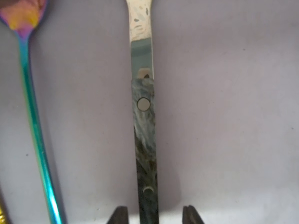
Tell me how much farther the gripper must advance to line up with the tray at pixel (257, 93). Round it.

3 centimeters.

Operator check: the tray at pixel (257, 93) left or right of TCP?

Right.

